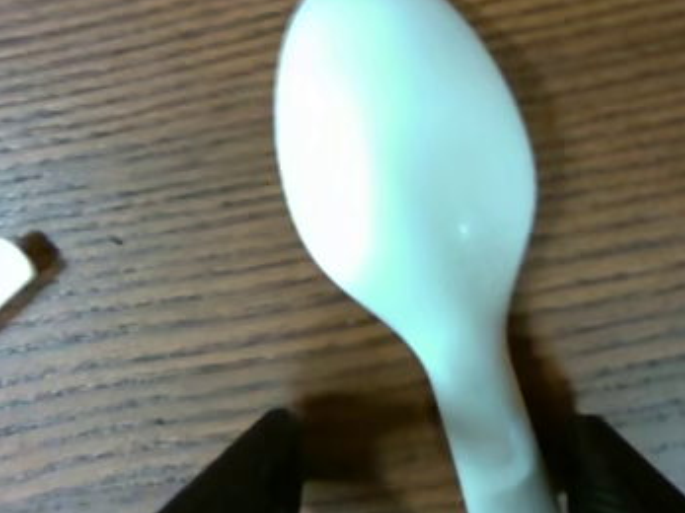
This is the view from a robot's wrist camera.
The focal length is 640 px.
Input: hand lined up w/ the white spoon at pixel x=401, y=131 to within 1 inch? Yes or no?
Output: No
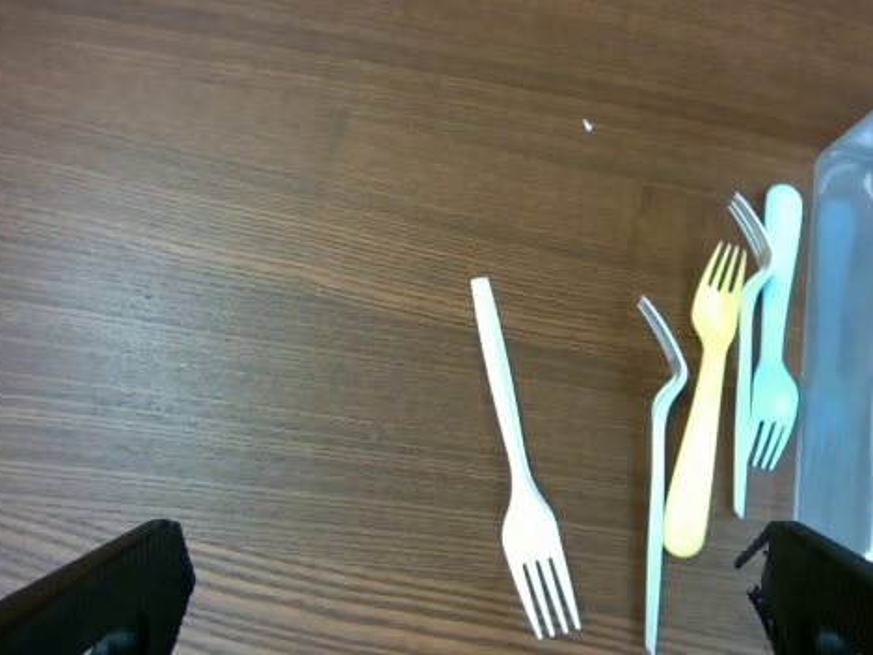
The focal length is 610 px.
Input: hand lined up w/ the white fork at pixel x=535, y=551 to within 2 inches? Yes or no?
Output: No
